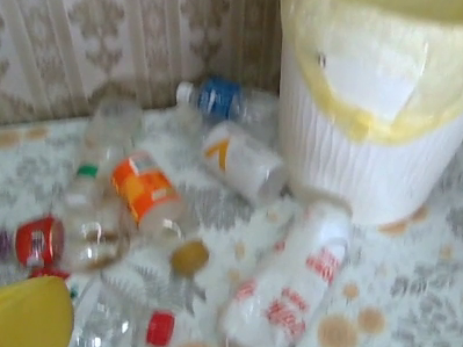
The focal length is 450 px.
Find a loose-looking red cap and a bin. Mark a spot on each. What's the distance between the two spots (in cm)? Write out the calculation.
Loose-looking red cap: pixel (160, 329), depth ≈ 41.5 cm
Bin: pixel (413, 41), depth ≈ 36.3 cm
Offset across the image ≈ 33.6 cm
Depth offset = 41.5 - 36.3 = 5.2 cm
Distance = √(offset across the image² + depth offset²) = √(33.6² + 5.2²) = 34.0 cm
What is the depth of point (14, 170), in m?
0.581
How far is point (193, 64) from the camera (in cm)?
67.8
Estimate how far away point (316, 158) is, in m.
0.517
